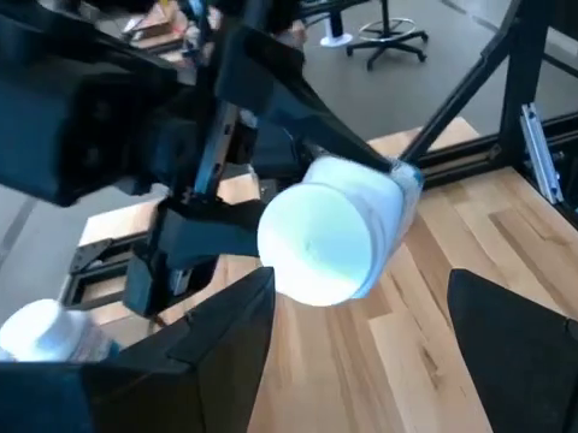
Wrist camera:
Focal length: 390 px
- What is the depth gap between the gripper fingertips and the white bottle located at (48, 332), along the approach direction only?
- 0.128 m
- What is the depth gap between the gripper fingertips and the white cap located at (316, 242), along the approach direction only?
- 0.045 m
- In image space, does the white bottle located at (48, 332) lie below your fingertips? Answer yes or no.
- yes
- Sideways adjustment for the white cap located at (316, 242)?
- 0.017 m to the left
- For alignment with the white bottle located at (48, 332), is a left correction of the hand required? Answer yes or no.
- yes
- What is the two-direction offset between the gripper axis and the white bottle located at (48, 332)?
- 0.208 m to the left; 0.110 m down
